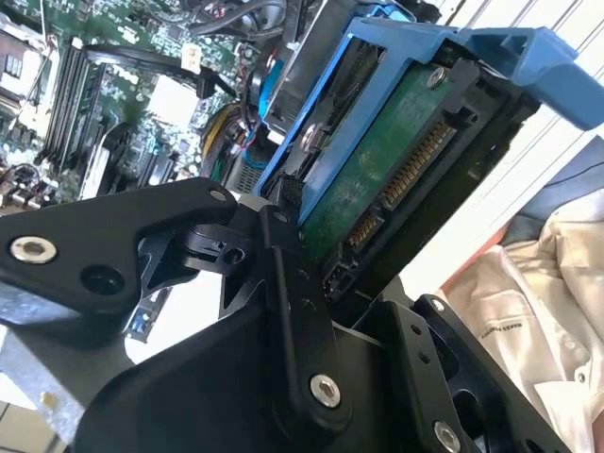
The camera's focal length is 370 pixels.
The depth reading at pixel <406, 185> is 0.095 m.
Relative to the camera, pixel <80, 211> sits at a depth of 0.075 m.
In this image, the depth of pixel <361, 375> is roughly 0.081 m.
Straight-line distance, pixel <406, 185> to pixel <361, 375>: 0.047 m.
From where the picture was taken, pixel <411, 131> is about 0.096 m away.
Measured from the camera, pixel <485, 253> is 0.786 m away.
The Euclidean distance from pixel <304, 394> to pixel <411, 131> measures 0.068 m.
